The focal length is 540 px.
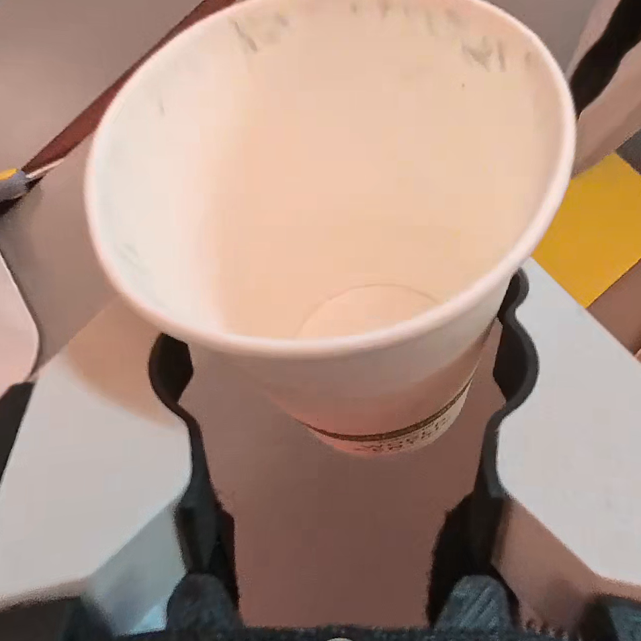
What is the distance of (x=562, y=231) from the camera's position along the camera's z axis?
25.0 cm

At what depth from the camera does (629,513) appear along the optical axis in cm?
6.7

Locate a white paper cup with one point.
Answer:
[320,197]

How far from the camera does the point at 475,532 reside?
0.271 ft

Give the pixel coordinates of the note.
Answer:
(606, 225)

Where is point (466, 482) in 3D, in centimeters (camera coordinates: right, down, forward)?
(6.9, 7.3, 24.5)

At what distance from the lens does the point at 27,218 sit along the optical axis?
0.38 meters

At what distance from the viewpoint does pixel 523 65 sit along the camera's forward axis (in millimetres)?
98

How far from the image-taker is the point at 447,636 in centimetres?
5.3

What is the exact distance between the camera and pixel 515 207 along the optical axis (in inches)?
4.21

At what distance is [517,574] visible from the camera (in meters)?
0.07
